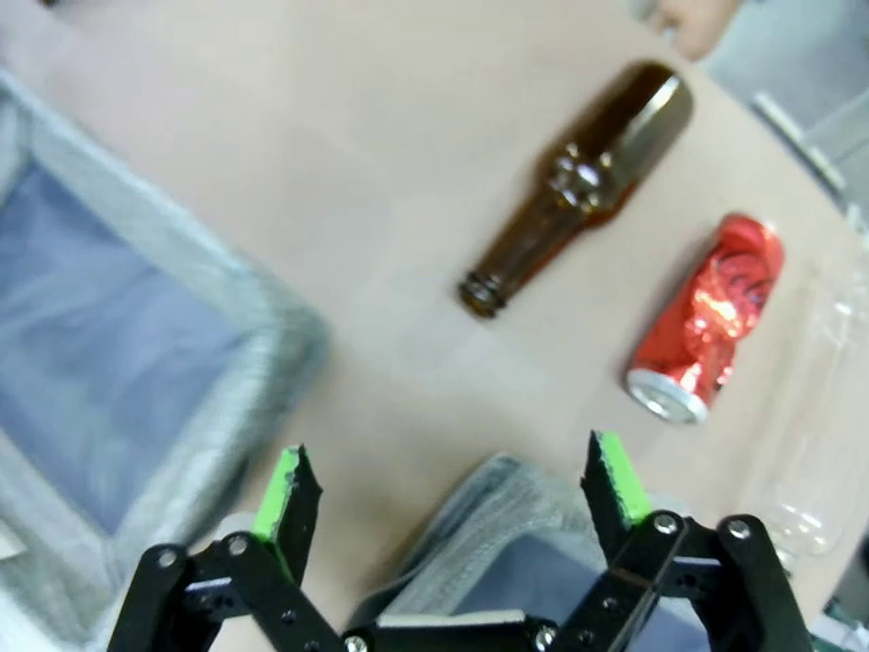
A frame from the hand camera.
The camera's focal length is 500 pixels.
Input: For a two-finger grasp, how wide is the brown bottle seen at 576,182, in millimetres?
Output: about 45 millimetres
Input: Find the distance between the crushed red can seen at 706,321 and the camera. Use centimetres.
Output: about 24.3 centimetres
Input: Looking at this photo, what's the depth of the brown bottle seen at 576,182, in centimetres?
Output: about 24.4 centimetres
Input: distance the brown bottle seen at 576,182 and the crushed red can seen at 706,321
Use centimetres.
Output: about 10.4 centimetres
